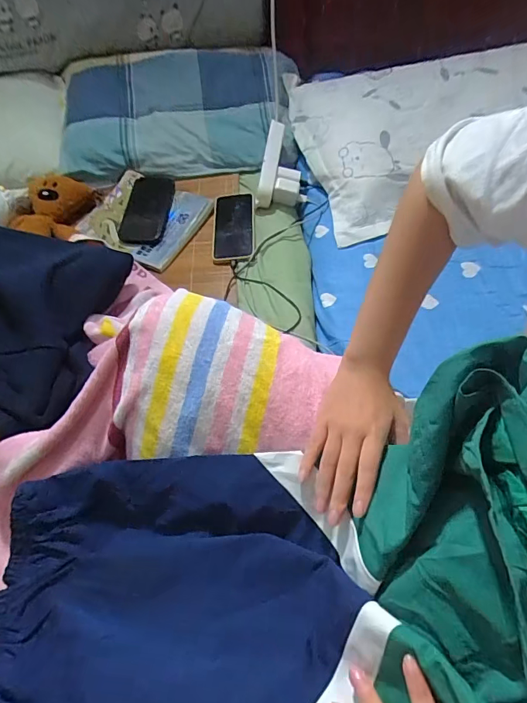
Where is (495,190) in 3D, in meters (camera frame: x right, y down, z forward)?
(0.172, -0.119, 0.309)

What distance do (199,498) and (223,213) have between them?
587mm

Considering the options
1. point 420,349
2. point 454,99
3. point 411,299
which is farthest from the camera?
point 454,99

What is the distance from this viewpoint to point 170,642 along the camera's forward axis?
336mm

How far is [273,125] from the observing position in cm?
82.0

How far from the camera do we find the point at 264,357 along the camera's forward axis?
449 millimetres

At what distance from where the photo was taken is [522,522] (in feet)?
0.83

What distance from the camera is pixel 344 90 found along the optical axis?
0.85m

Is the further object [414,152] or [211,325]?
[414,152]

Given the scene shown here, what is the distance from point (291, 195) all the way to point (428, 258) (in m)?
0.49

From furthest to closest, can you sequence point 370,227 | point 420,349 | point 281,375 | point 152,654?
1. point 370,227
2. point 420,349
3. point 281,375
4. point 152,654

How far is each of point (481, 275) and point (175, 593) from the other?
2.076 ft

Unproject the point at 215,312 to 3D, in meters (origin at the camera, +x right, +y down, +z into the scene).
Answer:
(-0.053, -0.043, 0.462)

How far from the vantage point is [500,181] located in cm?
30.4

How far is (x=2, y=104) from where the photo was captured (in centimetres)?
96.2

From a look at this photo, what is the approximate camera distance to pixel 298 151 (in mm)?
842

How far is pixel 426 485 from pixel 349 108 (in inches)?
30.55

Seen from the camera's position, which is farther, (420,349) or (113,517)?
(420,349)

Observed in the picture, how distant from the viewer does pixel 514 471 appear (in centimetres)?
26.4

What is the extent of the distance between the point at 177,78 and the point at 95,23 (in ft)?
0.95

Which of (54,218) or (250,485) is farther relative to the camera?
(54,218)

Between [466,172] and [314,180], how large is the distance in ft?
1.75

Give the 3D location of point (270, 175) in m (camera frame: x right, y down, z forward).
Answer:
(0.013, -0.336, 0.796)
